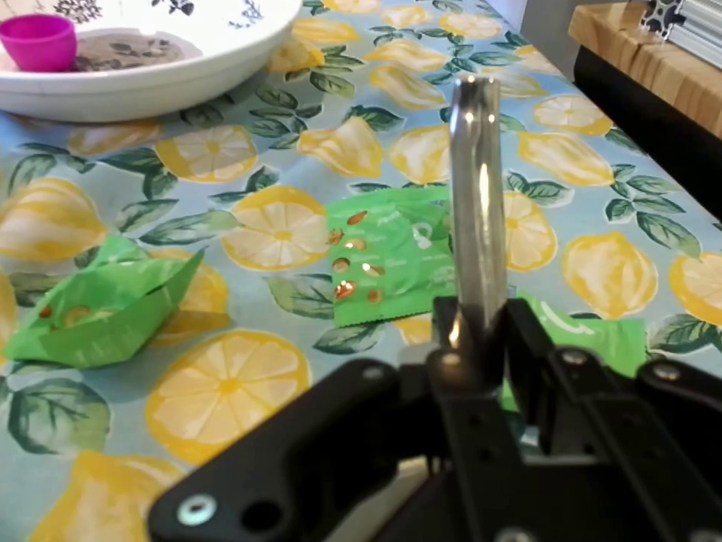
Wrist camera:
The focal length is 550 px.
<question>Estimate the camera's range to the metal handle at (x=477, y=196). Spell it out.</question>
<answer>sixteen centimetres</answer>
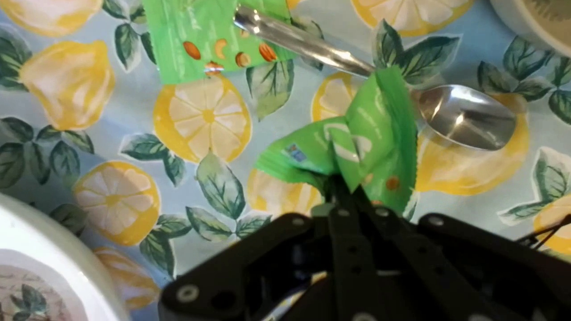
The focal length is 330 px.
<question>Estimate the camera's range to the nut-print packet at (x=187, y=31). Spell it out.</question>
<answer>twenty-two centimetres</answer>
